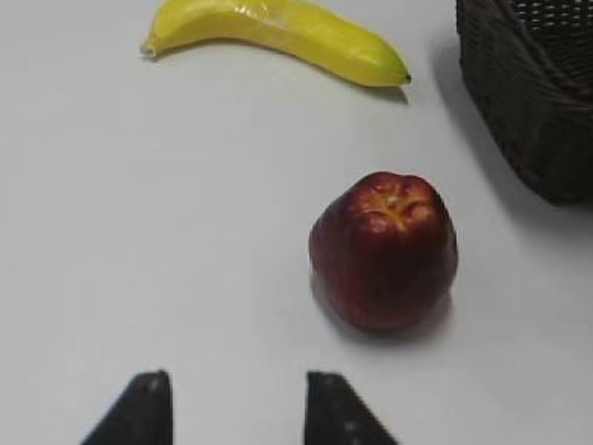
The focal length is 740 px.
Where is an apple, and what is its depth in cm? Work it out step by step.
Position in the image: (381, 252)
Endpoints: (332, 307), (441, 199)
Size in the image = sqrt((441 - 332)^2 + (307 - 199)^2) = 153 px
Physical size: about 7.3 cm
Depth = focal length * physical size / size in the image = 740 * 7.3 / 153 = 35.3 cm
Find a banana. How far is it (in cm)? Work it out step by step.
Position in the image: (278, 25)
Endpoints: (155, 15), (395, 49)
Size in the image = sqrt((395 - 155)^2 + (49 - 15)^2) = 242 px
Physical size: about 16.6 cm
Depth = focal length * physical size / size in the image = 740 * 16.6 / 242 = 50.8 cm
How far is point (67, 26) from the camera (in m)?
0.56
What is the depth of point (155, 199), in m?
0.44
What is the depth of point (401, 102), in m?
0.49
